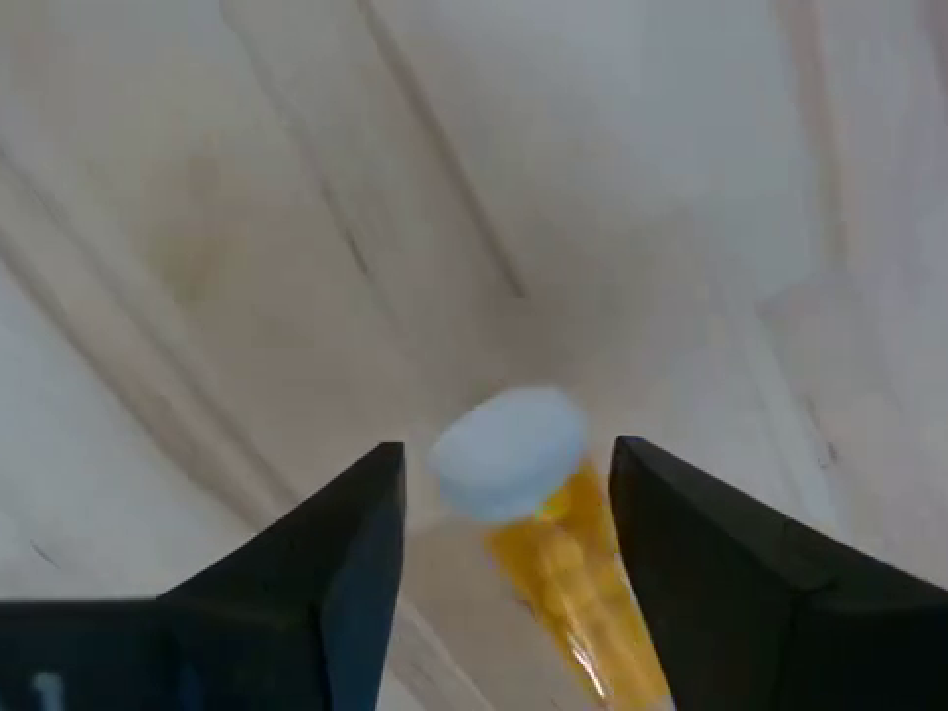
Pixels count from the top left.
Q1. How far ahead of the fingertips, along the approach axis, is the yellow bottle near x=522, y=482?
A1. 13 millimetres along the approach axis.

